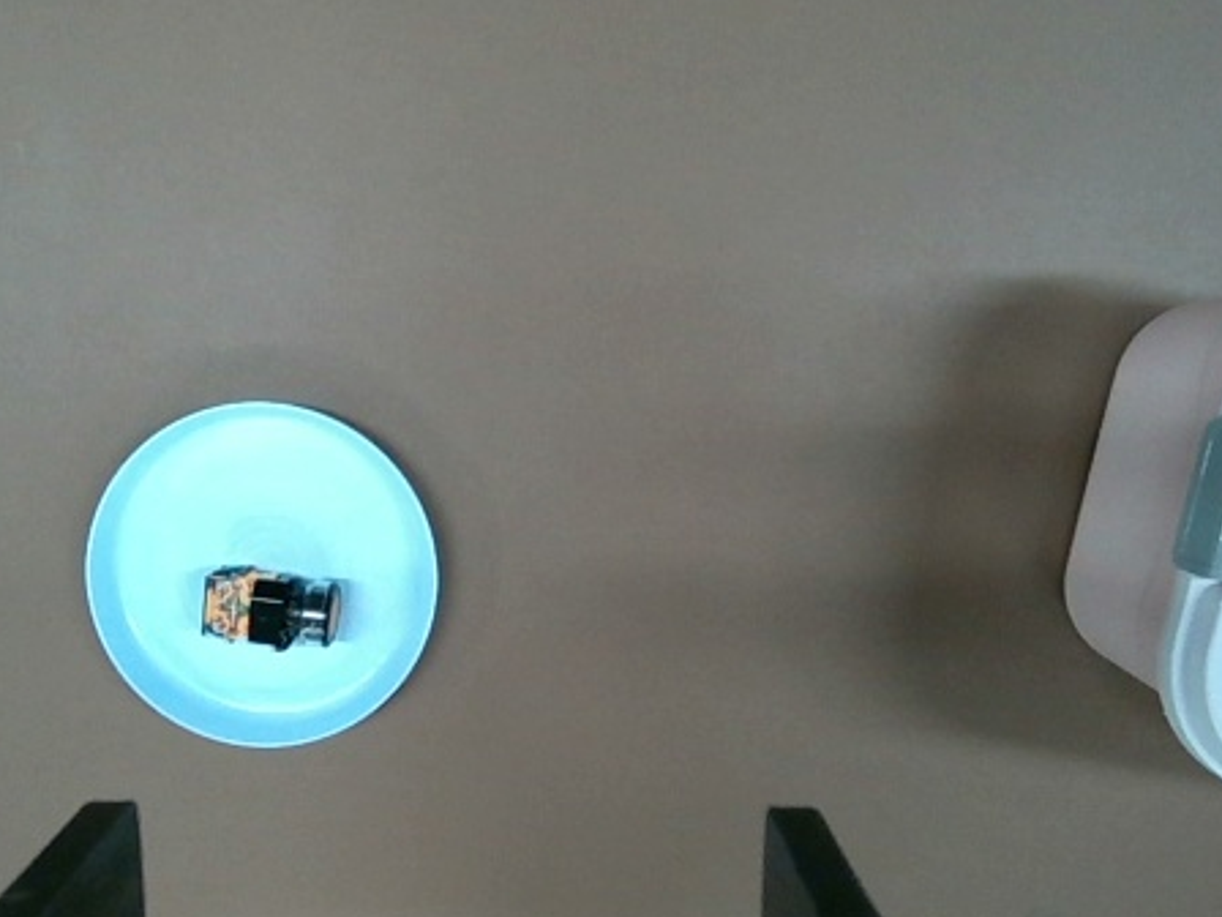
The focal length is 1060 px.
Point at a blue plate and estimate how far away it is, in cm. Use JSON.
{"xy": [276, 487], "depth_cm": 56.5}
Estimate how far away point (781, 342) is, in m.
0.562
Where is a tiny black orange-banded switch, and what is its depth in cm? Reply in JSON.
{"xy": [252, 604], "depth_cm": 54.4}
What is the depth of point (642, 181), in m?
0.551
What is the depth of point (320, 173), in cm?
55.0
